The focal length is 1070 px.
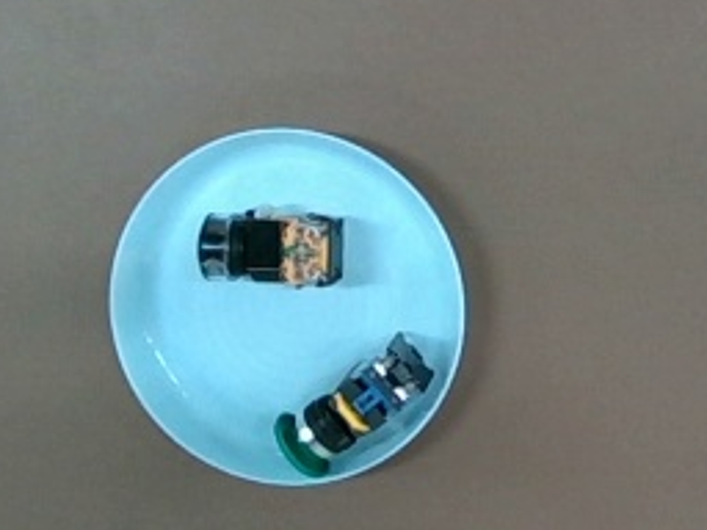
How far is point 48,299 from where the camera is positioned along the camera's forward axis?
61.7 cm

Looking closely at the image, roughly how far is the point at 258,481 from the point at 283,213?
0.139 meters

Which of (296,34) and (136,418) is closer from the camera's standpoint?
(296,34)

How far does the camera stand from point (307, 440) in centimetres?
55.8

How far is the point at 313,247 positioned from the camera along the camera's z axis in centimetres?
54.8

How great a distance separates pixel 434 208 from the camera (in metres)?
0.554

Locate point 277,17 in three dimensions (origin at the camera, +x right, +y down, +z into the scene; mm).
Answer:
(-37, -127, 560)

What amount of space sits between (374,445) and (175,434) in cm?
10.5

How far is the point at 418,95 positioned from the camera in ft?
1.794

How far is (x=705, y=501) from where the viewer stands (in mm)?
539

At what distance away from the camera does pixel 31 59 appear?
59.9cm

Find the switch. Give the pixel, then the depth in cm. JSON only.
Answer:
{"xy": [277, 247], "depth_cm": 55.3}

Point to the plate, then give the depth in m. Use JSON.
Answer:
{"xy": [175, 349], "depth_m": 0.602}

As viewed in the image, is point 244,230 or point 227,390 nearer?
point 244,230

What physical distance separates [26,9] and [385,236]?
0.224m

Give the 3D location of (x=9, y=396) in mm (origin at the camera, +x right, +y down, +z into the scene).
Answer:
(-181, 69, 632)

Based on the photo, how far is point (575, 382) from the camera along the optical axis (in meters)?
0.548

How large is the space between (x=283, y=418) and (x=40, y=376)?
14.3cm
